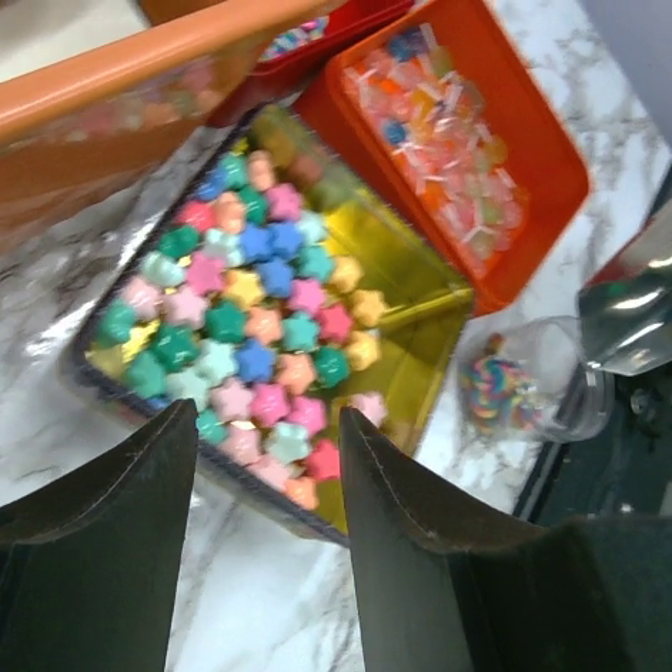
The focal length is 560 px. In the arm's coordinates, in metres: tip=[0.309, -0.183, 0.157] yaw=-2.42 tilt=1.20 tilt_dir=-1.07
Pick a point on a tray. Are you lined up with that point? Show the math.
Tray: pixel (430, 296)
Going straight down, the gripper lands at: (131, 457)
Offset right in the picture: about 0.175 m
Offset up in the picture: about 0.105 m
Picture right, in the arm's axes = (cos(yaw), sin(yaw)) = (cos(-2.42), sin(-2.42)) = (-0.751, -0.661)
Picture up, in the arm's axes = (-sin(yaw), cos(yaw)) = (0.661, -0.751)
Move = offset right * picture right + offset up * picture up = 0.175 * (-0.751, -0.661) + 0.105 * (0.661, -0.751) = (-0.062, -0.195) m
New position = tip + move = (0.309, -0.183) + (-0.062, -0.195) = (0.247, -0.378) m
Distance to move = sqrt((-0.062)^2 + (-0.195)^2) = 0.205 m
Lined up (within 0.02 m)? 0.205 >= 0.02, so no
